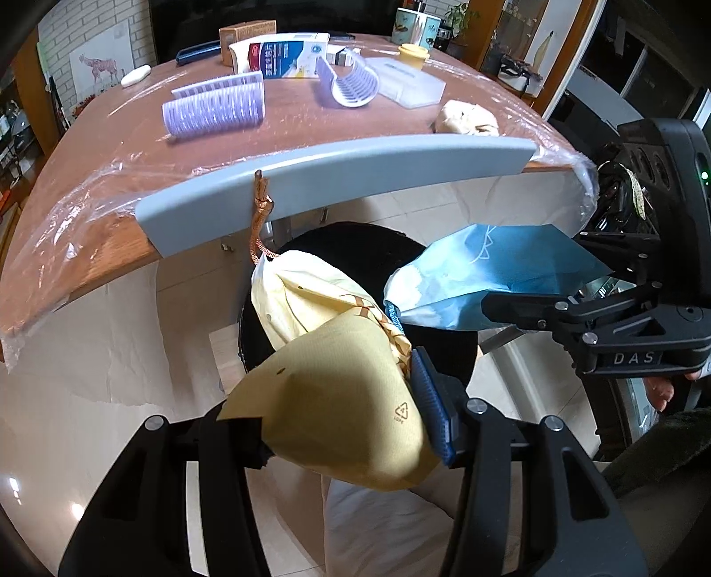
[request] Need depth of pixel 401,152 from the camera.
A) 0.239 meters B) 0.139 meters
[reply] B
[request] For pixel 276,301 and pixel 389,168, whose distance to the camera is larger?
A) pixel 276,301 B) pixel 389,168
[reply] B
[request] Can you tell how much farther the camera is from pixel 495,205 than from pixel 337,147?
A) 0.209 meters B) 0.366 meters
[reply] B
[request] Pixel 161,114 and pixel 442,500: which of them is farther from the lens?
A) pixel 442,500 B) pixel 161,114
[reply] A
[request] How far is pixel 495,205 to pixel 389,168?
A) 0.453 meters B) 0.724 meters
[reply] A
